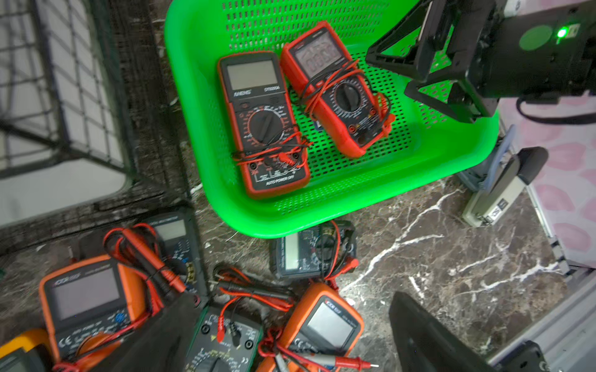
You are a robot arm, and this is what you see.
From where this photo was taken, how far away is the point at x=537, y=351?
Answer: About 34.7 cm
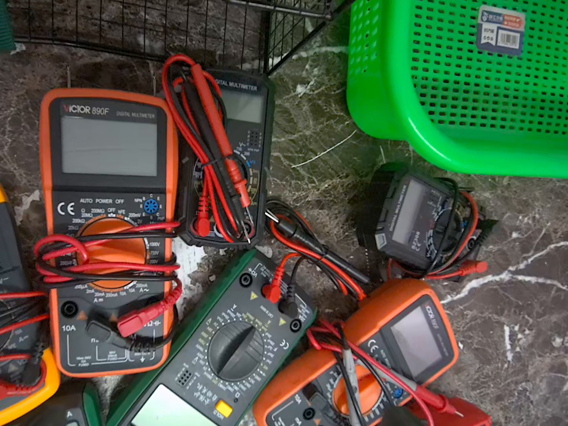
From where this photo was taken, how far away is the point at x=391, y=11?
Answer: About 19.8 cm
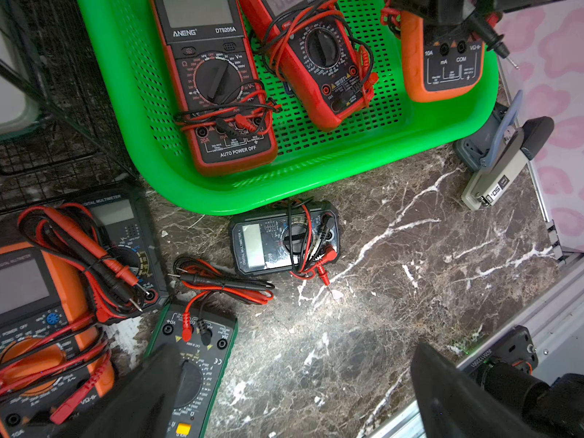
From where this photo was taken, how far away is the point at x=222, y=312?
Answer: About 28.3 cm
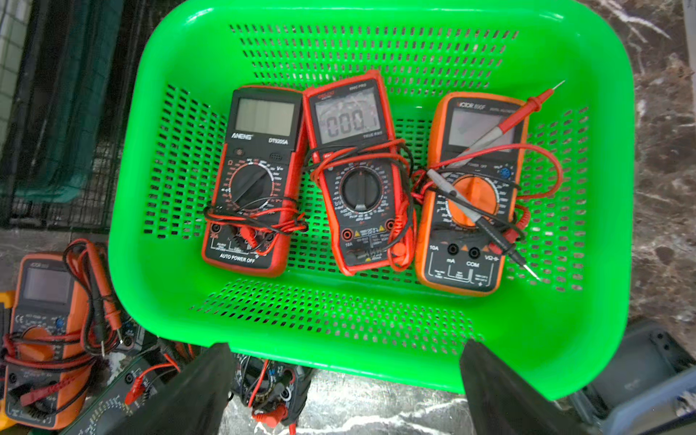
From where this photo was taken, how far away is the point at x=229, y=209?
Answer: About 24.6 cm
